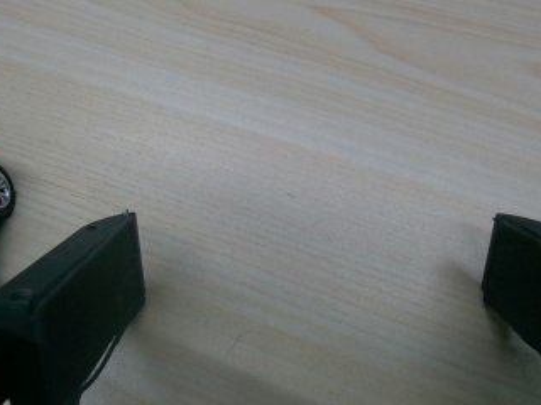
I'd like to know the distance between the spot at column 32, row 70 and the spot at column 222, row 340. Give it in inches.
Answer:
4.9 inches
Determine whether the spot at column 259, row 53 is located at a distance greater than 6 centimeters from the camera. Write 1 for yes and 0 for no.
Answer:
1
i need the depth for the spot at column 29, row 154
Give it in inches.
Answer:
4.8 inches
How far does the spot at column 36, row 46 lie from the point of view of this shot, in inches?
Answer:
5.7 inches
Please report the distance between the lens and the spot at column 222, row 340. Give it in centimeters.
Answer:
9.3 centimeters
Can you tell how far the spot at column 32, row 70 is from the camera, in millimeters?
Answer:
139 millimeters
